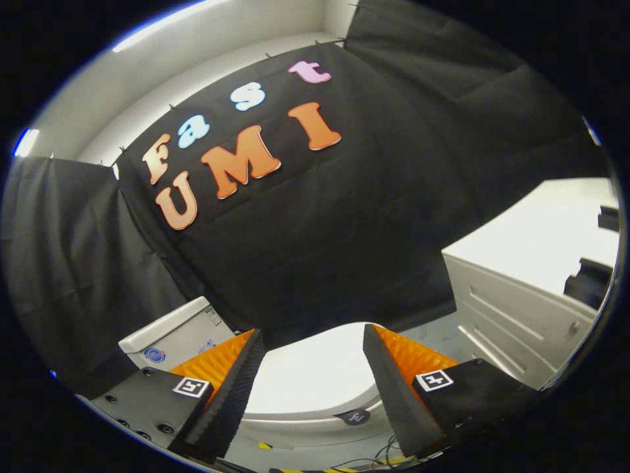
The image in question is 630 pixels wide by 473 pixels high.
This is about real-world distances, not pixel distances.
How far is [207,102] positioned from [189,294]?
1.456 meters

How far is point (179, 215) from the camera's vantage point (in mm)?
1133

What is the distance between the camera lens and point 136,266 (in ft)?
3.344

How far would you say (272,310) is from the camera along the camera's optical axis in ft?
3.692

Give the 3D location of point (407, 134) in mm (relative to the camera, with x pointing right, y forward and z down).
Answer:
(464, 899, -595)

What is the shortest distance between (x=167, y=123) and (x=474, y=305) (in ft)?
6.240

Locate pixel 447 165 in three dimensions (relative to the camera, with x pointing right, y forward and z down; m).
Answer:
(0.676, 0.890, -0.425)

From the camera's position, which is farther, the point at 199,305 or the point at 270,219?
the point at 270,219

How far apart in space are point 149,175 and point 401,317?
190.8 centimetres

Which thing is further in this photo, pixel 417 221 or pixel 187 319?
pixel 417 221

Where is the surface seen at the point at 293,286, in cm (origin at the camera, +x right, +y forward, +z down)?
(-11.0, 107.8, 29.3)

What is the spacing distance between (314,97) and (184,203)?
1.022 meters

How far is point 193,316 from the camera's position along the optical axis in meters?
0.490

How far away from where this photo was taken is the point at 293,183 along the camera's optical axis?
1.011 meters

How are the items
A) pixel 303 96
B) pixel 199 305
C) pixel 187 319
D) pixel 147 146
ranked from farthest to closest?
pixel 147 146 → pixel 303 96 → pixel 199 305 → pixel 187 319

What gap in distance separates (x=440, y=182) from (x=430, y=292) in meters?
0.640

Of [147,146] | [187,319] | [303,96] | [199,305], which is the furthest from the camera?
[147,146]

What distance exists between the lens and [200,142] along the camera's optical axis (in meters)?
1.042

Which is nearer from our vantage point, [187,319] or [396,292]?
[187,319]

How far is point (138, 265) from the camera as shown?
103.6 centimetres

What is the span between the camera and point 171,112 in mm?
1042

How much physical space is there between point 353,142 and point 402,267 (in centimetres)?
74.1

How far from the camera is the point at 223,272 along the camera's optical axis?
44.76 inches
